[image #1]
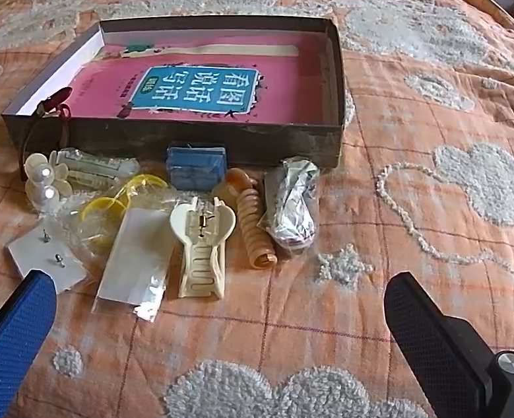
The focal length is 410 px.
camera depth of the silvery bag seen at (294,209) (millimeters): 260
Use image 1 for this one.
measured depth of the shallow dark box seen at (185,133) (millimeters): 297
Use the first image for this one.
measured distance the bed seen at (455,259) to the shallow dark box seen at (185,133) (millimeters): 215
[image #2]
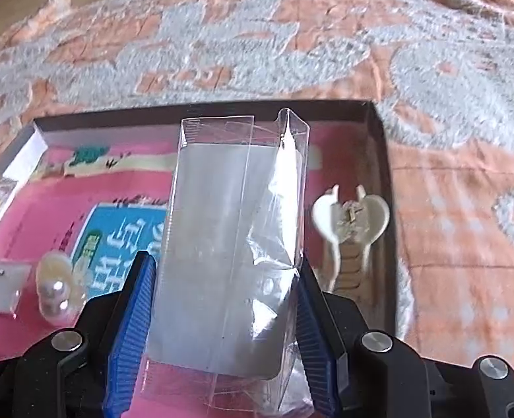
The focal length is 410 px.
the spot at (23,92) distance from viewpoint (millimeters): 443
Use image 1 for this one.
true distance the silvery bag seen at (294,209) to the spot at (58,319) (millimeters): 169
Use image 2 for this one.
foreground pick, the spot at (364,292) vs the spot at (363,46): spot at (364,292)
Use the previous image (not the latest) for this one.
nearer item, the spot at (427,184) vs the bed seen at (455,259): bed seen at (455,259)
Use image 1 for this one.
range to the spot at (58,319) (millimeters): 234
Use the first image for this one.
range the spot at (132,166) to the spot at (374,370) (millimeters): 230
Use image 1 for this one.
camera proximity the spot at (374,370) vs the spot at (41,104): spot at (374,370)
